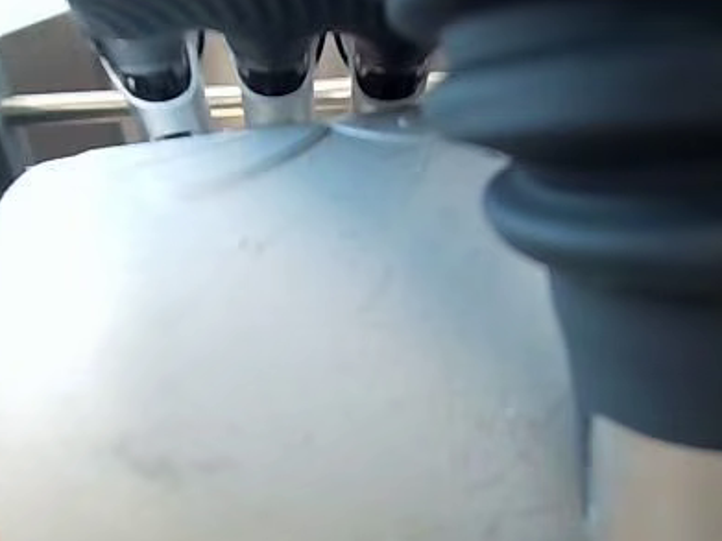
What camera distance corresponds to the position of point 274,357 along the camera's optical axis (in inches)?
3.13

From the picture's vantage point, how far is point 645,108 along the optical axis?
45mm

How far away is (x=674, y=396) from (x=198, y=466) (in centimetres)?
6.1

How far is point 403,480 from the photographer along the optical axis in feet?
0.26

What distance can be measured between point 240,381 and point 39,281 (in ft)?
0.11

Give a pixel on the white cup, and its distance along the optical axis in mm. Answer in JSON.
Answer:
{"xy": [264, 392], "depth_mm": 79}

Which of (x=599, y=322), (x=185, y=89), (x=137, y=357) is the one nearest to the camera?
(x=599, y=322)

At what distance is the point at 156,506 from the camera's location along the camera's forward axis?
7.9cm

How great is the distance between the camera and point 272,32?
3.37 inches

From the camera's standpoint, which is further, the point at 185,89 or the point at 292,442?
the point at 185,89

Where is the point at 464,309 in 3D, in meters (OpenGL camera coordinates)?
(0.015, -0.006, -0.082)

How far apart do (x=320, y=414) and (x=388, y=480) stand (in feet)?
0.04

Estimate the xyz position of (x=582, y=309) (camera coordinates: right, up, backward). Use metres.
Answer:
(0.025, -0.004, -0.061)

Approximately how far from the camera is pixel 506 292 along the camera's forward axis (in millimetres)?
83

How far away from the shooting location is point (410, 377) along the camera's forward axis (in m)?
0.08

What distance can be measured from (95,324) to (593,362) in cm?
6.8

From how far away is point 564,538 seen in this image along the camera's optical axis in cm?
8.0

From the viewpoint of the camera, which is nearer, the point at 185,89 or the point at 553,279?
the point at 553,279
